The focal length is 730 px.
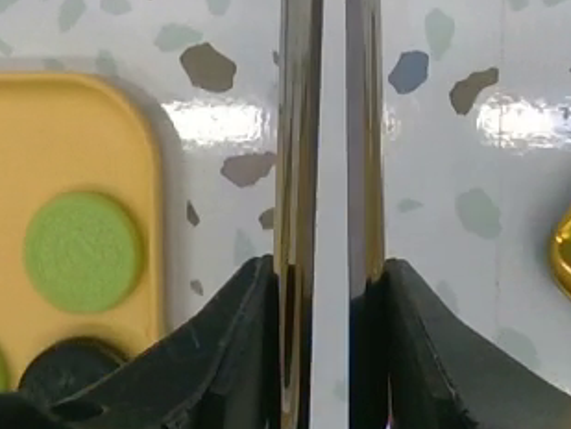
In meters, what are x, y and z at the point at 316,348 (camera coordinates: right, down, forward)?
(0.012, 0.048, 0.263)

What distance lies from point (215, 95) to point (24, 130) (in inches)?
2.85

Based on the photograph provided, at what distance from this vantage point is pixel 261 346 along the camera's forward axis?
0.110m

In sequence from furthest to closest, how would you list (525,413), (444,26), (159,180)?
(159,180), (444,26), (525,413)

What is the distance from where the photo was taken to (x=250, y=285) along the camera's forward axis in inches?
4.96

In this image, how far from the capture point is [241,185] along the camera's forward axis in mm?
262

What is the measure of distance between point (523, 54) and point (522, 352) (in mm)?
102

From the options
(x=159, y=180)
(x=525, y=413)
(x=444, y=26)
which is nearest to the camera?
(x=525, y=413)

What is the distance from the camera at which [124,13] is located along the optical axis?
0.864 feet

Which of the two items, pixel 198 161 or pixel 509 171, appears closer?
pixel 509 171

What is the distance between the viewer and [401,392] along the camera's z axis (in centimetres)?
10.5

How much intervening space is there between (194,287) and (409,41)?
0.382 ft

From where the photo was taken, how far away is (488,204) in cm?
24.5

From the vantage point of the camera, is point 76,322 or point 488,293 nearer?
point 488,293

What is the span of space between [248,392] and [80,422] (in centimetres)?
3.3

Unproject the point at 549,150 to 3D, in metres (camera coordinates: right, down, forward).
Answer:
(0.089, -0.021, 0.239)

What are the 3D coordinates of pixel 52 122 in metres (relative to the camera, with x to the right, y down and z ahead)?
(-0.084, -0.033, 0.270)

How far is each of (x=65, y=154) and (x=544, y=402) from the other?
22.6cm

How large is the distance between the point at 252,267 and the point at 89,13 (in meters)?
0.164

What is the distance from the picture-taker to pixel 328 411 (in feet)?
0.871

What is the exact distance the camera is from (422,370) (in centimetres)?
8.9

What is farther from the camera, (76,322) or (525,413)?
(76,322)

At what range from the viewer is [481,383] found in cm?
8.3
